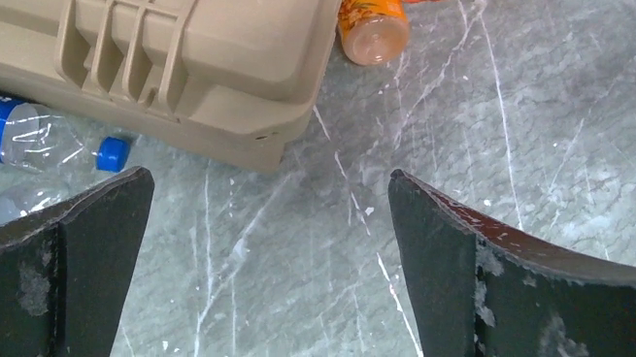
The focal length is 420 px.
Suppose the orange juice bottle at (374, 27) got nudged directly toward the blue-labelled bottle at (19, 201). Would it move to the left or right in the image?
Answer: left
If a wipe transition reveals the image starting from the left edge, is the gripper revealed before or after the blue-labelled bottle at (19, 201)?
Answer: after
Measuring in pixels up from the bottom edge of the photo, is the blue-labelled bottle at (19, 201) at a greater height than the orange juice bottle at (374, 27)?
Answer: no
